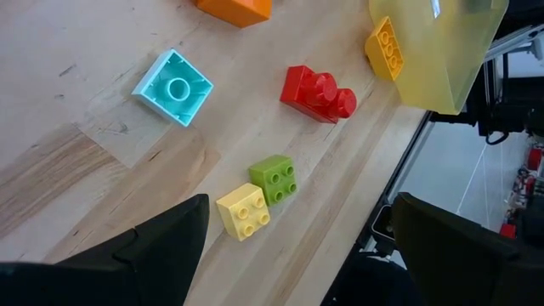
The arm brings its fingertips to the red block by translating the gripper two centimetres to the right, three centimetres up and thirteen centimetres forward.
